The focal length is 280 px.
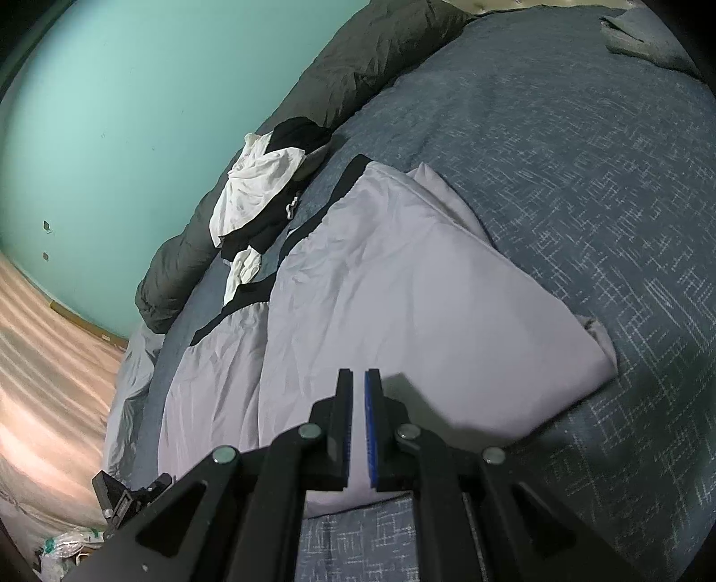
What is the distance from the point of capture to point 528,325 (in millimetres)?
98

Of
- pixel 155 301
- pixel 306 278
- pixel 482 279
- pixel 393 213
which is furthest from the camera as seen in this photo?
pixel 155 301

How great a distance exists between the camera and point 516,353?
3.89 inches

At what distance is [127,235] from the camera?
1010mm

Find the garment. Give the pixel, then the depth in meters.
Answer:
(402,291), 0.160 meters

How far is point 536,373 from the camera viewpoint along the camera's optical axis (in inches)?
3.60

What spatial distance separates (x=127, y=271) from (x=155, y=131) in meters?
0.82

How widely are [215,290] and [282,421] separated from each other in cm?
61.1

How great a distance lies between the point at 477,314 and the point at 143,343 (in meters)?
1.47

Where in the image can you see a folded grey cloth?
(635, 30)

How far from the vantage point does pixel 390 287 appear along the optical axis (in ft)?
0.56

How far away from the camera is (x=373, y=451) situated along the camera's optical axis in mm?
77

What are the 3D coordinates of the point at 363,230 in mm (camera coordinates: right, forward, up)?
(4, 221, 63)

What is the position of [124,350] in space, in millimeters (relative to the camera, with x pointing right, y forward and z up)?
(-1689, 1429, -308)

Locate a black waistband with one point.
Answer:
[241,300]

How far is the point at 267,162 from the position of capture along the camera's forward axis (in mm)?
508

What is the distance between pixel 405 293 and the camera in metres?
0.16

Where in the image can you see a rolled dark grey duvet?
[359,57]

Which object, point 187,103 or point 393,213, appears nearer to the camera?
point 393,213

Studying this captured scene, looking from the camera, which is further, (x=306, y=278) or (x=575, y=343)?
(x=306, y=278)

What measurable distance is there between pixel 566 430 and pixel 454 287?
93 millimetres
